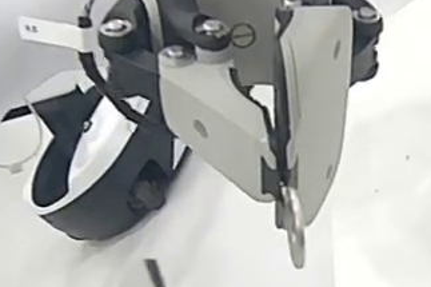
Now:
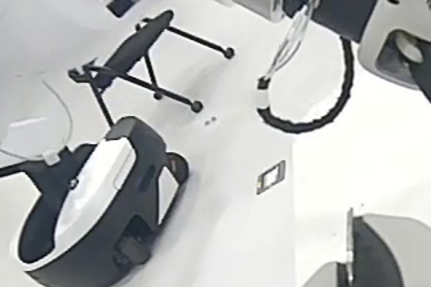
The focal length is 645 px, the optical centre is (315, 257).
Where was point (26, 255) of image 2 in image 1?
[39, 199]
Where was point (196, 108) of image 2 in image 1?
hidden
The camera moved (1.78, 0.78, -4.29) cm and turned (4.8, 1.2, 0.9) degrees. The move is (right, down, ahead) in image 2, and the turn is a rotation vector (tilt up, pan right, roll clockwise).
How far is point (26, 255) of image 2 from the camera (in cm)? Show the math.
Match in image 1: (39, 199)
Lens distortion: too large to triangulate
Depth by eye ≈ 262.8 cm
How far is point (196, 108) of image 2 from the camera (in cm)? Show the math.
Match in image 1: hidden, so can't triangulate
Depth by eye ≈ 320.5 cm
